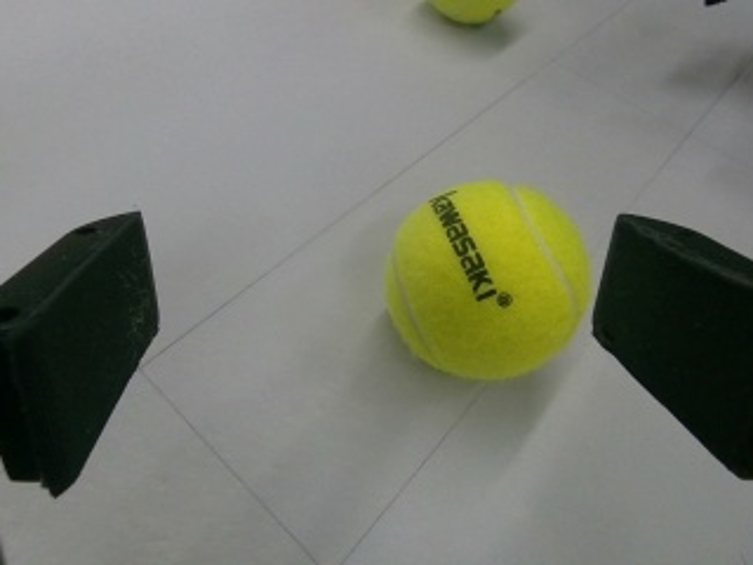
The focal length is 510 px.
(1) Can you tell how far the tennis ball @ [488, 274] is from the camera, in centimeters? Reply in plain English.
Solution: The camera is 14.5 cm from the tennis ball @ [488, 274].
(2) Tell me how wide the tennis ball @ [488, 274] is. (Unit: centimeters) Reply in plain English.
Solution: Something like 6.2 cm.
